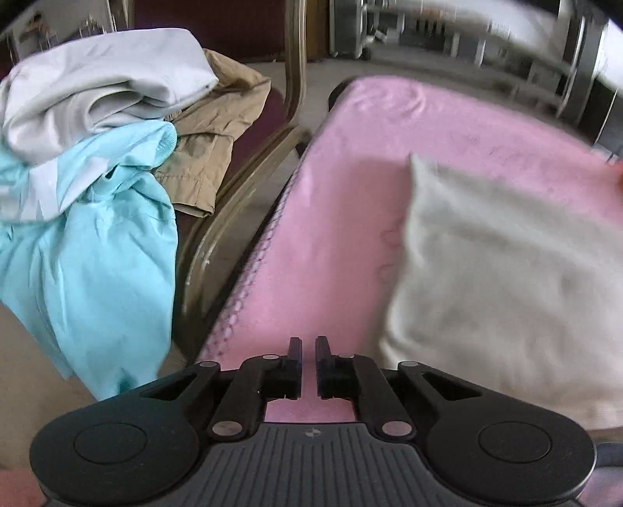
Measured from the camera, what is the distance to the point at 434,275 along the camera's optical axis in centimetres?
16.9

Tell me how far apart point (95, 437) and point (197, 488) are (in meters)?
0.03

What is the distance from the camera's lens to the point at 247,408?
0.07 metres

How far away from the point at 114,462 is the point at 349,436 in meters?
0.05

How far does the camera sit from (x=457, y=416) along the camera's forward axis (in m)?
0.06

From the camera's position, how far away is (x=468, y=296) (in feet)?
0.52

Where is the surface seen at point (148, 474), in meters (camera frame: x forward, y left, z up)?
(0.041, 0.034, -0.040)

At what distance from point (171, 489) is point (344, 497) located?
32 millimetres

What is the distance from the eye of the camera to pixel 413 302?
16.0cm

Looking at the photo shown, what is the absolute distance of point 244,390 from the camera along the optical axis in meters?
0.08

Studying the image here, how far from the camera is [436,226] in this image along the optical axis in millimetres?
190

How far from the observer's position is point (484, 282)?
16.2 cm

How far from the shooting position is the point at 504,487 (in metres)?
0.04

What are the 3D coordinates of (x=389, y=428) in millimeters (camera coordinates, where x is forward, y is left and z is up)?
(59, -17, -36)

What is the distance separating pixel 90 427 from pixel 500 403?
0.10 meters

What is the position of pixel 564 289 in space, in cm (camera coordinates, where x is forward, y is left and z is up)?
(15.0, -17.9, -1.0)
